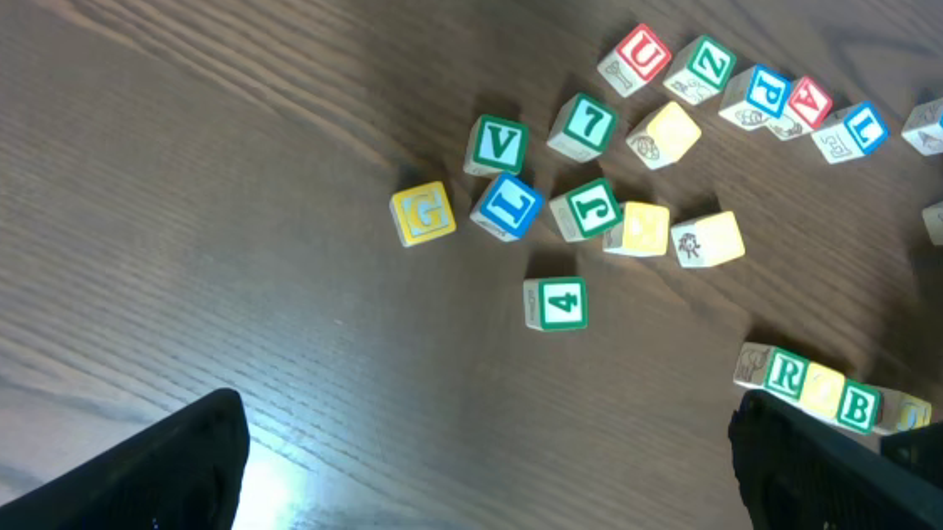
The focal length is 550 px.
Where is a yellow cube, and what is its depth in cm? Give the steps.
Pixel: (666, 135)
Edges: (640, 158), (687, 116)
Size in pixels = √((687 - 640)² + (158 - 116)²) = 63 px
Physical size ≈ 4.0 cm
Distance = focal length × physical size / size in pixels = 550 × 4.0 / 63 = 34.9 cm
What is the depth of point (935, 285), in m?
0.426
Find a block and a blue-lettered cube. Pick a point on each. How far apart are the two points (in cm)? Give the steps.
Block: pixel (640, 57), depth ≈ 35.2 cm
Blue-lettered cube: pixel (505, 212), depth ≈ 32.2 cm
Difference in the image plane ≈ 13.4 cm
Depth difference = 35.2 - 32.2 = 3.0 cm
Distance = √(difference in the image plane² + depth difference²) = √(13.4² + 3.0²) = 13.7 cm
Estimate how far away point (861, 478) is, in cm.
6.5
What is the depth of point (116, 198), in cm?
30.4
